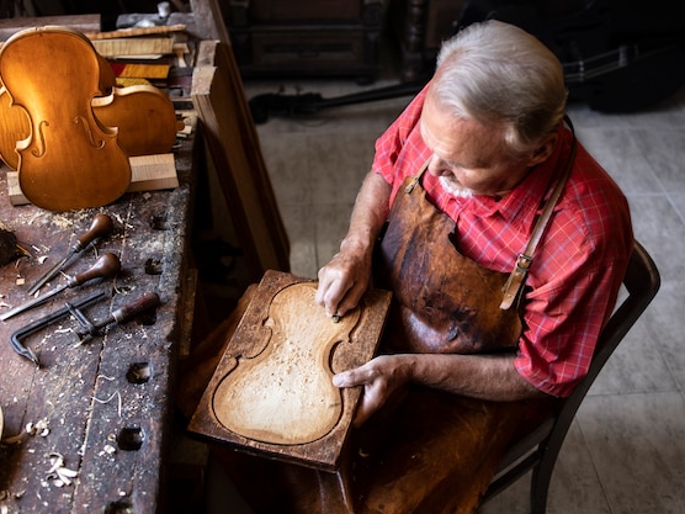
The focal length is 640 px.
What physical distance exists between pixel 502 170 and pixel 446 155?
11 cm

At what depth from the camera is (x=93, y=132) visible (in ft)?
4.88

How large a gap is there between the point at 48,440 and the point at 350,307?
2.16ft

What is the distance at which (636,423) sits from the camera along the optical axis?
234cm

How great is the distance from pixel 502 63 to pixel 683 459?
5.88ft

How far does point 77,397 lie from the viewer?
122cm

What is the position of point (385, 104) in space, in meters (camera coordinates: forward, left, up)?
(3.71, -0.25, 0.89)

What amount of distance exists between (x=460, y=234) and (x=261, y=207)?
1.07 meters

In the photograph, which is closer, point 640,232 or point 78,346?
point 78,346

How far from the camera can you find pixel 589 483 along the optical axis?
219 cm

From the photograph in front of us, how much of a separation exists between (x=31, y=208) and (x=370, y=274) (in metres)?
0.85

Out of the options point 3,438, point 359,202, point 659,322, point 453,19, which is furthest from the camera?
point 453,19

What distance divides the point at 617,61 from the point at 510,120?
2689 mm

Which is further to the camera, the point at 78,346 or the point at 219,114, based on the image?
the point at 219,114

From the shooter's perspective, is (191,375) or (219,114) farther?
(219,114)

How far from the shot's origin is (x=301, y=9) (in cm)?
349

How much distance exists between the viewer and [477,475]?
149 centimetres

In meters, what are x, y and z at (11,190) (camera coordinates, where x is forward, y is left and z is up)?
(1.54, 0.80, 0.16)

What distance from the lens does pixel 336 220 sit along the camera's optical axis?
305cm

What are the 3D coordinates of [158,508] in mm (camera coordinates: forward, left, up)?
(1091, 315, -430)

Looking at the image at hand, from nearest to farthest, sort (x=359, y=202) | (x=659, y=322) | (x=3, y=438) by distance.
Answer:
1. (x=3, y=438)
2. (x=359, y=202)
3. (x=659, y=322)

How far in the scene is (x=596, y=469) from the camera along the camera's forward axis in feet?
7.30

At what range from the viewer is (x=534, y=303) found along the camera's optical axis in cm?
134
